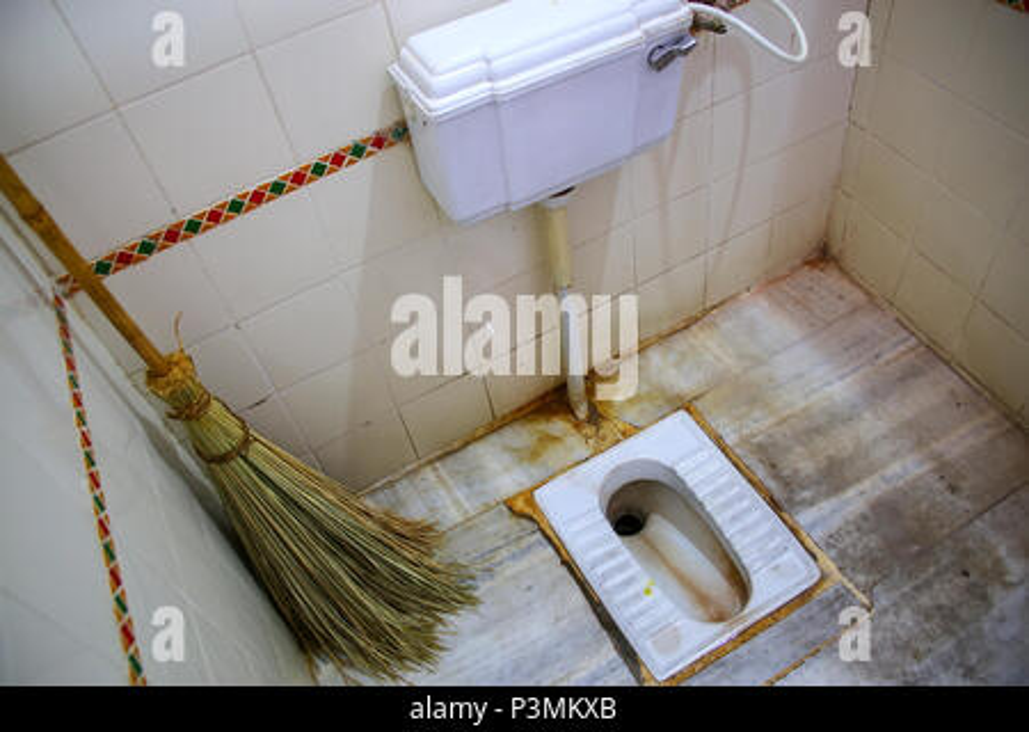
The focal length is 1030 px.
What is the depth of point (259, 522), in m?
1.45
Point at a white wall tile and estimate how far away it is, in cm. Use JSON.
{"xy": [211, 136], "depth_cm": 126.9}
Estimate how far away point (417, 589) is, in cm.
160.2
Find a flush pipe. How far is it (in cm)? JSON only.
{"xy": [563, 293], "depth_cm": 165.4}
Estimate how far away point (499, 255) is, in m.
1.60
